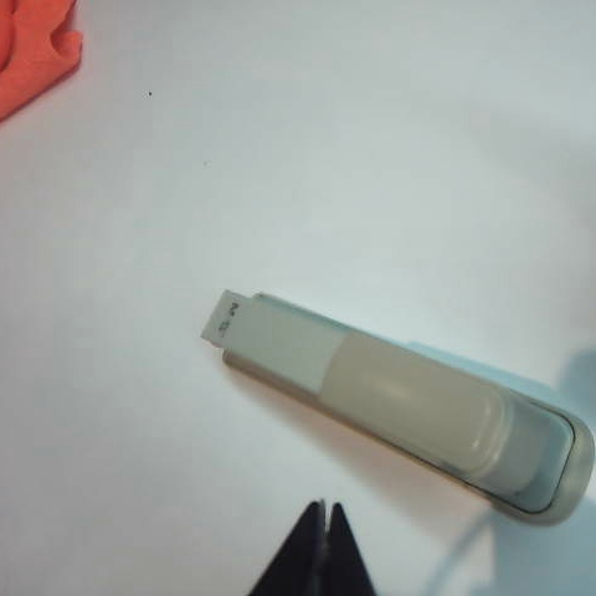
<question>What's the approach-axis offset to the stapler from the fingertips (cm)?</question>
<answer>6.4 cm</answer>
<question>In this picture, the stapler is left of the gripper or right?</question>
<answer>right</answer>
